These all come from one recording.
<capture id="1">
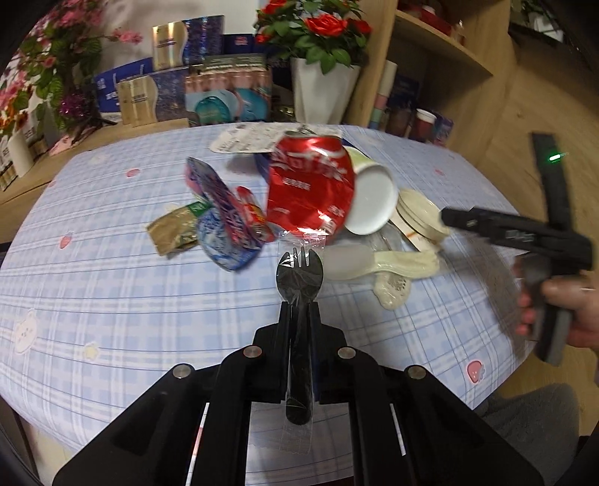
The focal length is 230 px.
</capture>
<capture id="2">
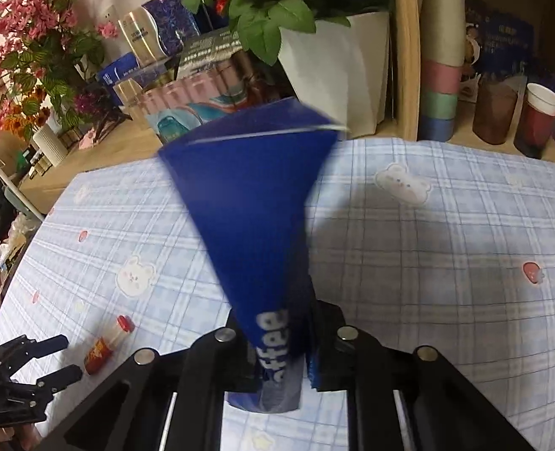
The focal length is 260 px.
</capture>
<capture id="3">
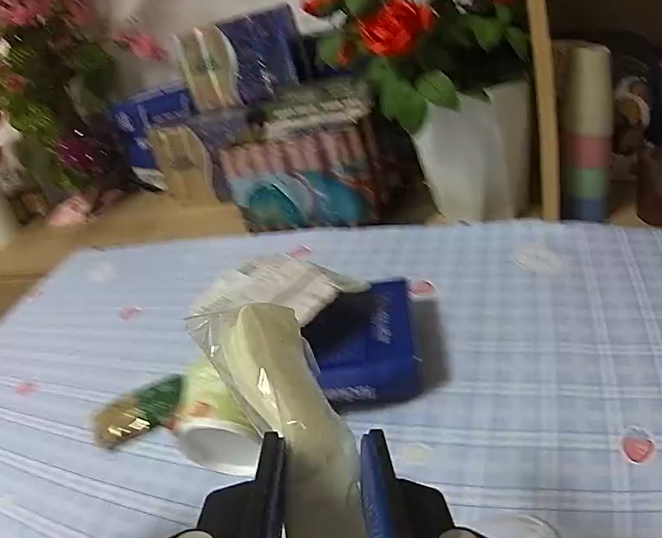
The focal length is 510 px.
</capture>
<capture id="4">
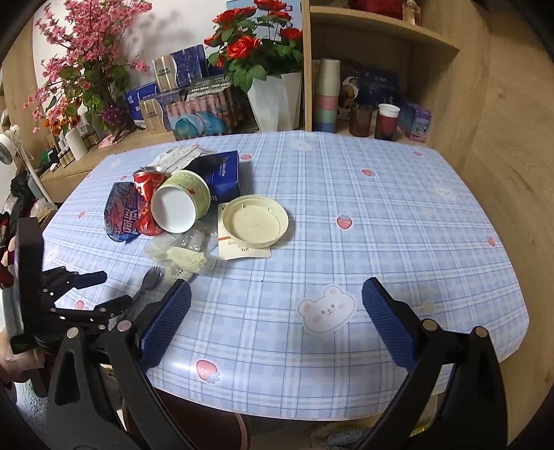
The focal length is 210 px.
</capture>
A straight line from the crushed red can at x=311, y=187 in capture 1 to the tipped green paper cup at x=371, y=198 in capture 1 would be 60 mm long.
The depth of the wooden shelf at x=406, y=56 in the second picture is 215 mm.
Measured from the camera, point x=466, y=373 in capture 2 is 133 mm away.
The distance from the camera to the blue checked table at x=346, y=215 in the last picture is 325 mm.
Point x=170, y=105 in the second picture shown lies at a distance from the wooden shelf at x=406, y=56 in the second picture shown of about 348 mm.
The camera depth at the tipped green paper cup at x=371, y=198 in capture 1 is 208 mm.
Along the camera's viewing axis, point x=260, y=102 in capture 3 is 839 mm out.
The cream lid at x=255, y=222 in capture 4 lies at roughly 308 mm from the camera.
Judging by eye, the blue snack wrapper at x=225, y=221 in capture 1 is 167 mm from the camera.
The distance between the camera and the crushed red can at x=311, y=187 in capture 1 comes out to 195 mm.
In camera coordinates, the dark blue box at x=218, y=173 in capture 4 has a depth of 352 mm.
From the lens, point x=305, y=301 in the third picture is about 397 mm away.
